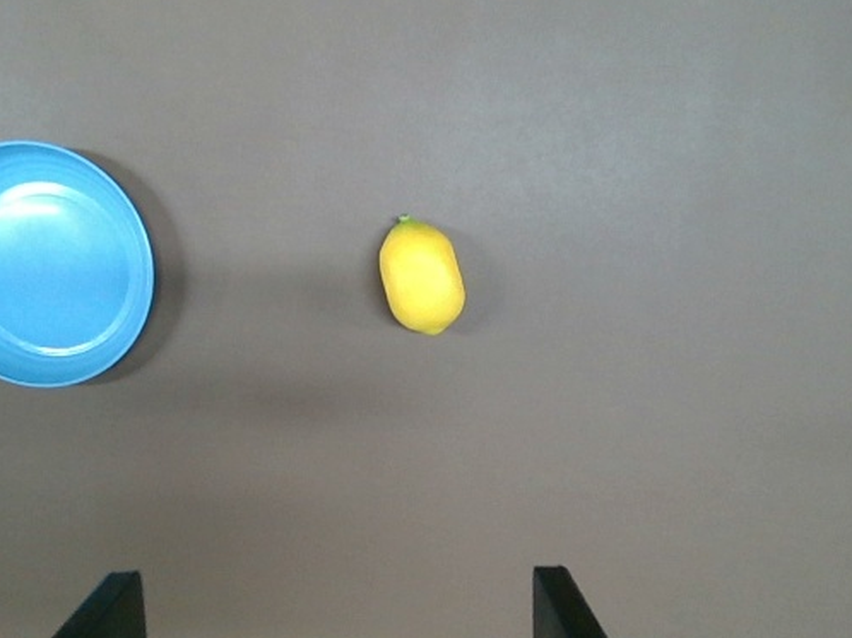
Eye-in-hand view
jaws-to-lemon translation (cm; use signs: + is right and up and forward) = (+3.9, +7.1, +31.8)
